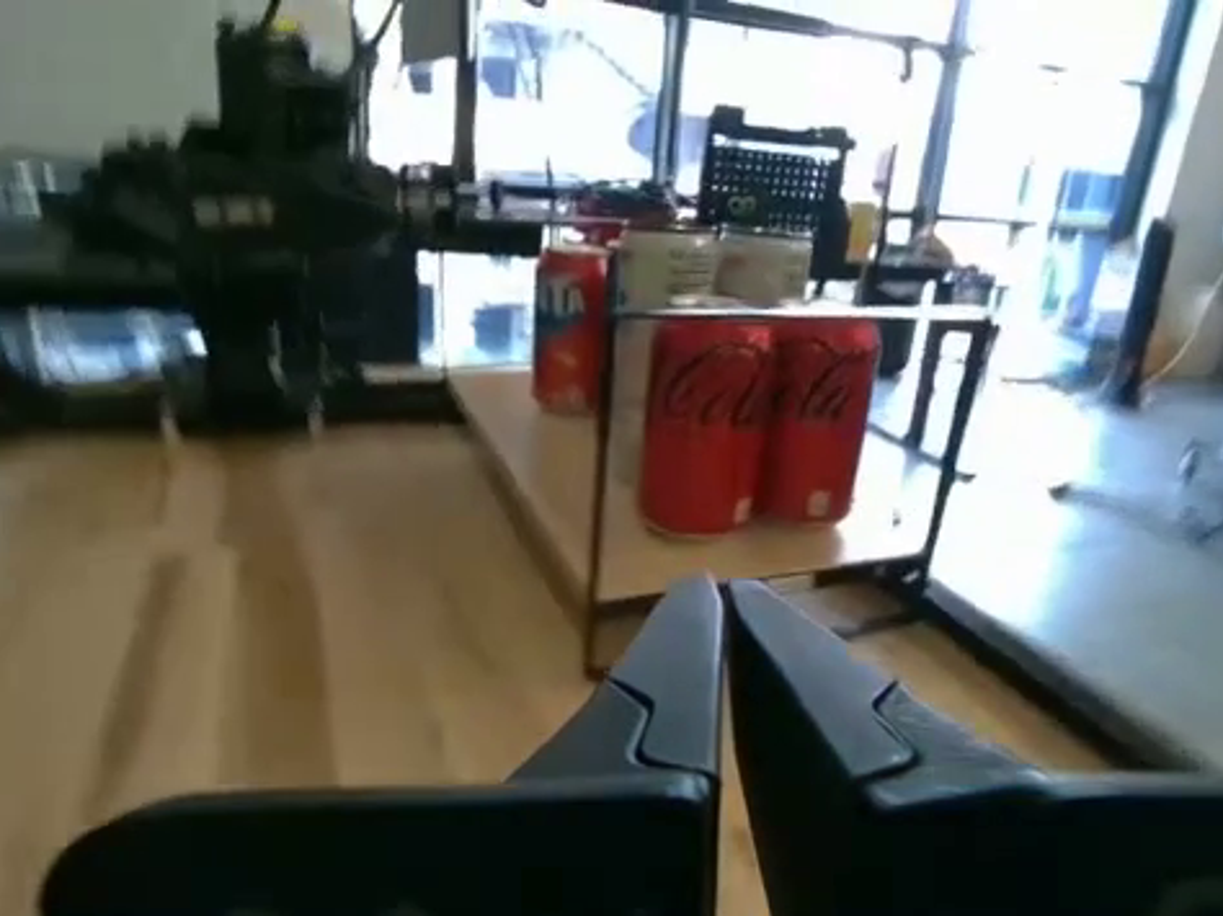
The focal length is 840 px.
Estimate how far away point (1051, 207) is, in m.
4.321
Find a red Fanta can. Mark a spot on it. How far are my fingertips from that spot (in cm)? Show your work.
Where the fingertips would meet: at (740, 610), depth ≈ 10.9 cm
Red Fanta can: at (568, 357), depth ≈ 62.8 cm
Forward = object depth − fingertip depth = 62.8 − 10.9 = 51.9 cm
Right of the fingertips ≈ -7.8 cm
Down from the fingertips ≈ -10.1 cm
Distance = √(forward² + right² + down²) = √(51.9² + (-7.8)² + (-10.1)²) = 53.4 cm
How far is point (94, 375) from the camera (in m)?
0.696
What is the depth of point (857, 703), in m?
0.069
